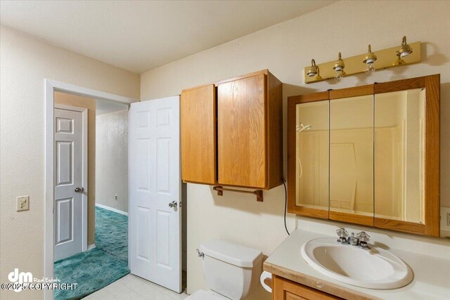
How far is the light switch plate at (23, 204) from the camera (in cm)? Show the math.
Endpoints: (22, 196), (22, 211)
Real span ≈ 12.6 cm
Span in pixels = 211 - 196 = 15 px
Focal length ≈ 200 px
Depth = focal length × real span / span in pixels = 200 × 12.6 / 15 = 168.0 cm
